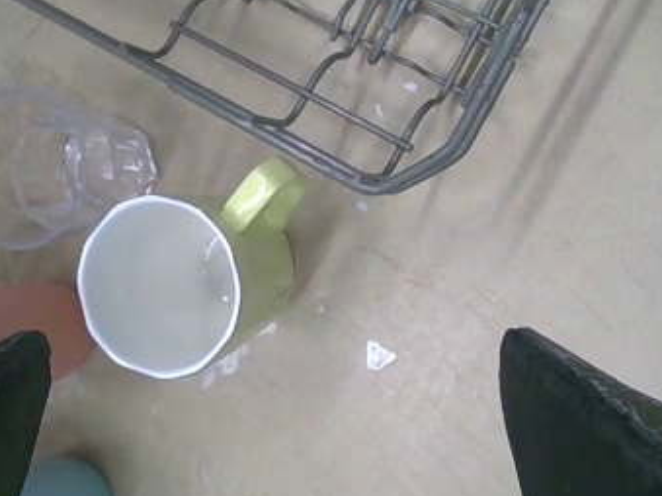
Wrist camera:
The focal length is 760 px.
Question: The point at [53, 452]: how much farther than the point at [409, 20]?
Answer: Roughly 87 millimeters.

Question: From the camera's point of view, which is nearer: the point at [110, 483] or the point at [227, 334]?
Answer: The point at [227, 334].

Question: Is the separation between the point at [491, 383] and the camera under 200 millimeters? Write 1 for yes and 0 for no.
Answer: 0

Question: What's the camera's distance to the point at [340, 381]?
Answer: Roughly 443 millimeters.

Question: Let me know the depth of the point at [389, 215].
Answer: Roughly 428 millimeters.

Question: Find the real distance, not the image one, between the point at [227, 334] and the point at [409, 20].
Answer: Roughly 201 millimeters.

